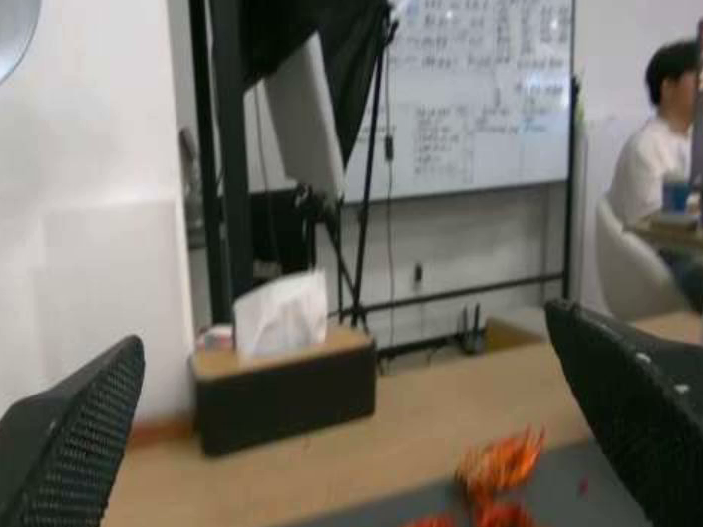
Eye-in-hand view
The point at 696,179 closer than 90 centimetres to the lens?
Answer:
Nope.
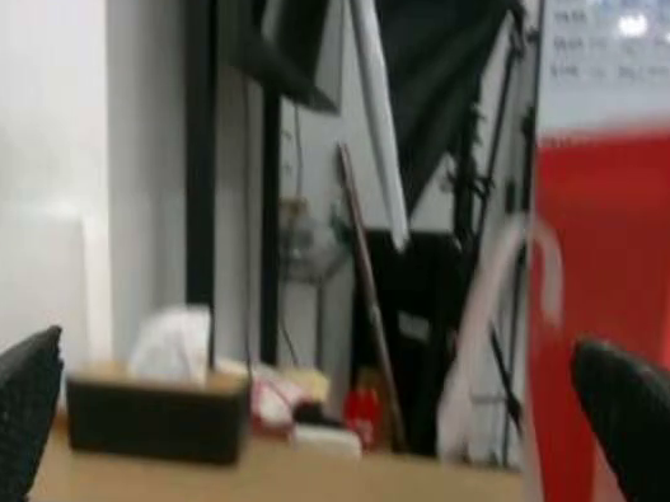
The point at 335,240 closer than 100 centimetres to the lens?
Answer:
Nope.
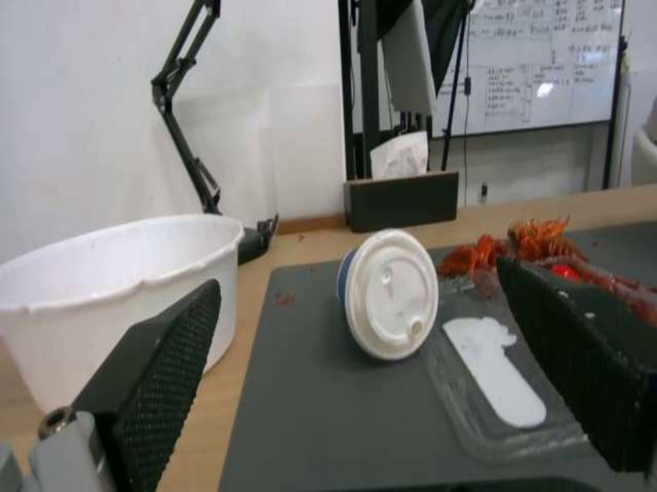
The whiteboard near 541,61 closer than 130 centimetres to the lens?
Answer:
Nope.
